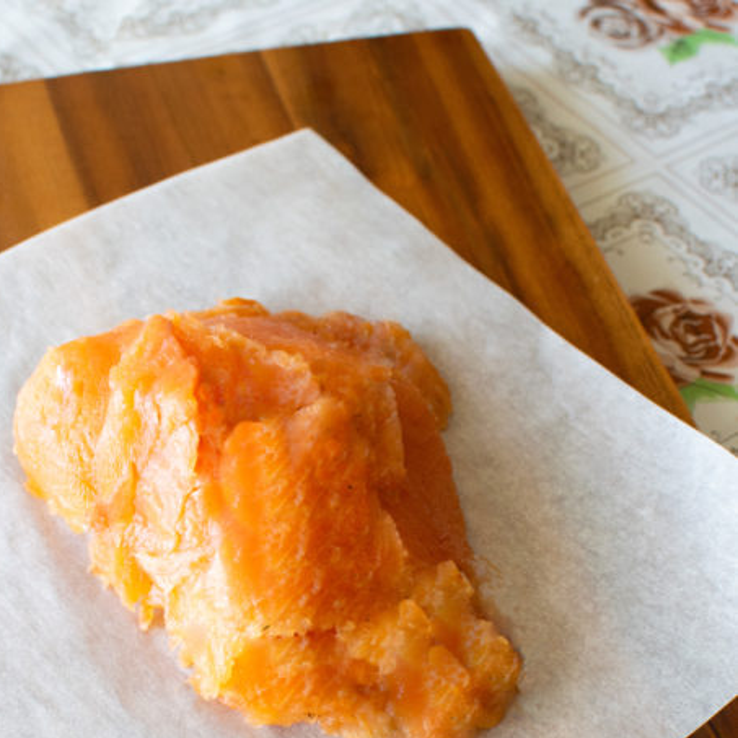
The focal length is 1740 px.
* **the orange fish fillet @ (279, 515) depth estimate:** 375mm
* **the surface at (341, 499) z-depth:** 380mm
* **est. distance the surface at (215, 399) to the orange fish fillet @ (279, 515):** 30mm
